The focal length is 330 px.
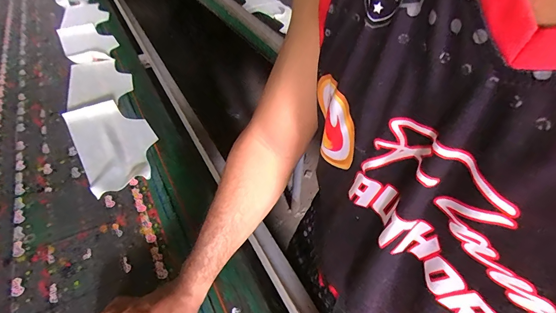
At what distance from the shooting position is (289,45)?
35.2 cm

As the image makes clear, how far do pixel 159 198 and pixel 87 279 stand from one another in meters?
0.184

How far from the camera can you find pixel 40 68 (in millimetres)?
1119

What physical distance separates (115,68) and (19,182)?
19.69 inches

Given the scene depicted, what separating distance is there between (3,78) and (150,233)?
85.8 cm

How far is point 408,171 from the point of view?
0.776ft

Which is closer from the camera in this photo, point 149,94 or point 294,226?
point 294,226

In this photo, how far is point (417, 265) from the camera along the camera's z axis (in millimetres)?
261

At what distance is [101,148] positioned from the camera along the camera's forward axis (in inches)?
29.87

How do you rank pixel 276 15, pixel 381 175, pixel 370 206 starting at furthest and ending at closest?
pixel 276 15
pixel 370 206
pixel 381 175

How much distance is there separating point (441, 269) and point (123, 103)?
2.917 ft

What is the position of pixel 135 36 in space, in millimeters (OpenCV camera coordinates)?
(-556, -469, 1286)

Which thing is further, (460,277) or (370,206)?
(370,206)

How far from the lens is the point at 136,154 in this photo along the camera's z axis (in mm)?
758

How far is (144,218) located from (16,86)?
75.3 centimetres

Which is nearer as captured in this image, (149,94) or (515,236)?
(515,236)

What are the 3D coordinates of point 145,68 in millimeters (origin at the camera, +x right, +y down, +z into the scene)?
(-451, -301, 1119)

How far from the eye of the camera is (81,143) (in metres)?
0.756

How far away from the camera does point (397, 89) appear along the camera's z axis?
0.219m

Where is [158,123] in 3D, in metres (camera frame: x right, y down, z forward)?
(-0.306, -0.084, 0.843)

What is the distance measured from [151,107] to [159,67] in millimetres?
229

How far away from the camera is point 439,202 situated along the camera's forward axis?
219 mm

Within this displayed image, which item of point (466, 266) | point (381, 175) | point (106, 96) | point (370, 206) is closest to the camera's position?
point (466, 266)
